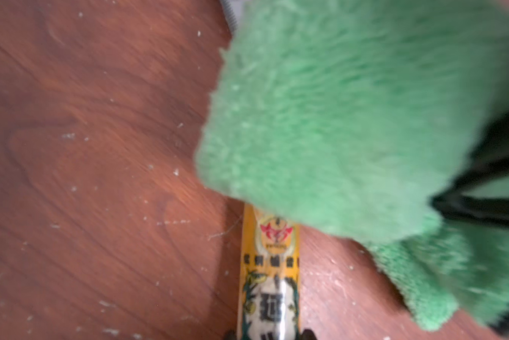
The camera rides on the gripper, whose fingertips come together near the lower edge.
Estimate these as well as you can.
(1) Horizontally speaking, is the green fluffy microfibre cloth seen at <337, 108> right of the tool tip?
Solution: Yes.
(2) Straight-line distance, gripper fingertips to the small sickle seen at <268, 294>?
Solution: 3 centimeters.
